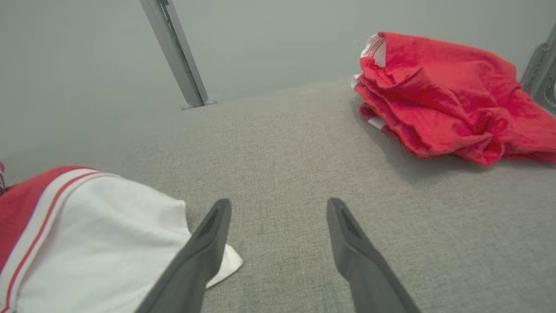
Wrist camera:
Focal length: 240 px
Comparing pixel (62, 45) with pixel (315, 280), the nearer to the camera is pixel (315, 280).
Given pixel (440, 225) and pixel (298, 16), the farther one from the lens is pixel (298, 16).
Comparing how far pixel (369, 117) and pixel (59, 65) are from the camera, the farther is pixel (59, 65).
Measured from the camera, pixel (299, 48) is 25.4 inches away.
